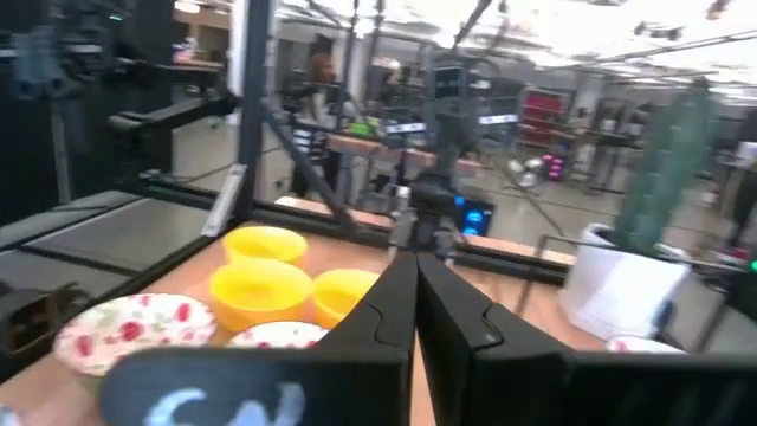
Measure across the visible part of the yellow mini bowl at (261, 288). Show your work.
Physical size ≈ 13.2 cm
Edges: (212, 301), (311, 282)
Apparent size = √((311 − 212)² + (301 − 282)²) = 101 px
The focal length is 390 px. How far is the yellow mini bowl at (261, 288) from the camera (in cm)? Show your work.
Distance = focal length × physical size / apparent size = 390 × 13.2 / 101 = 51.0 cm
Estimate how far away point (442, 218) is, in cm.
70.7
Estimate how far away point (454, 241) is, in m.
0.756
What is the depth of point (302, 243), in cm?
66.5
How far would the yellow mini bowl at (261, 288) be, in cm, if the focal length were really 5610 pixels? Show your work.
Distance = focal length × physical size / apparent size = 5610 × 13.2 / 101 = 733.2 cm
